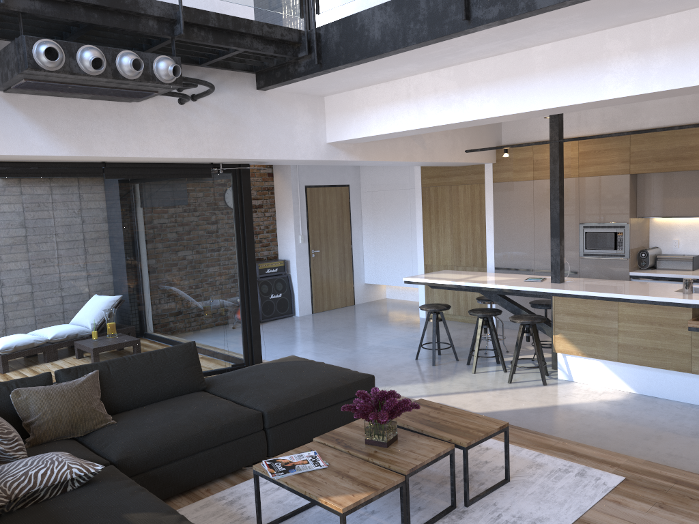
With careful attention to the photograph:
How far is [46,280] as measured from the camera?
527 centimetres

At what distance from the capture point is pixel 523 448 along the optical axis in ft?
12.7

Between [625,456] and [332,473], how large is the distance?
2180 mm

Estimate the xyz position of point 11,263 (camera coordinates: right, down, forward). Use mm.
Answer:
(-2869, -65, 5145)

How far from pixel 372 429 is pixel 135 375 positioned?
172cm

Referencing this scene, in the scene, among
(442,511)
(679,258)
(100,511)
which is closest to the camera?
(100,511)

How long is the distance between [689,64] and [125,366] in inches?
157

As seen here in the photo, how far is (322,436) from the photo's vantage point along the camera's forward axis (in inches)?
131

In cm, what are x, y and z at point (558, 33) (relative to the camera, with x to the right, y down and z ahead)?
(137, -157, 398)

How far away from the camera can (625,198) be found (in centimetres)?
693

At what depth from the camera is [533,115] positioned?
4.66 metres

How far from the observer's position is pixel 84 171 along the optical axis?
4.86 m

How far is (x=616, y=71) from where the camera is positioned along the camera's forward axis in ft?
12.9

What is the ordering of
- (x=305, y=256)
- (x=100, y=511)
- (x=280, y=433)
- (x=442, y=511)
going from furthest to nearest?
(x=305, y=256), (x=280, y=433), (x=442, y=511), (x=100, y=511)

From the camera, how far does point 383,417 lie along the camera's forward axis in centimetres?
300

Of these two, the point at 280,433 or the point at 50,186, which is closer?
the point at 280,433

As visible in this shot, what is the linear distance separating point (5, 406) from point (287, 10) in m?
3.38

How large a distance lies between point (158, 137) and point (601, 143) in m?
5.01

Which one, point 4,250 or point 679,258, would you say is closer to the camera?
point 4,250

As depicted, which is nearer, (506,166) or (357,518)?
(357,518)

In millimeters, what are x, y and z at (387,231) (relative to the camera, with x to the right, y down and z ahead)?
(651, -682, 10395)

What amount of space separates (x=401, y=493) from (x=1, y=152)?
3.37 meters

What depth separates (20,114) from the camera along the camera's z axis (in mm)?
4099
